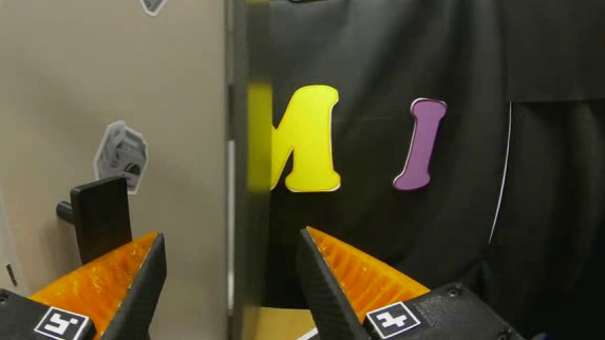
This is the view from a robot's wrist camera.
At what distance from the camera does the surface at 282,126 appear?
Along the camera's viewing axis, the surface at 282,126 is 0.954 metres out.
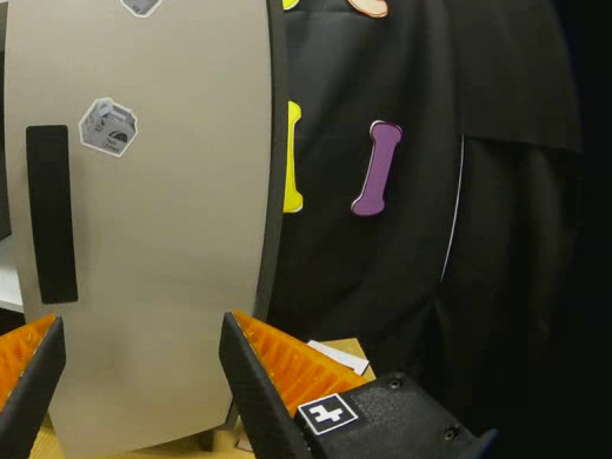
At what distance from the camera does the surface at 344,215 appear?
Along the camera's viewing axis, the surface at 344,215 is 1.093 metres out.
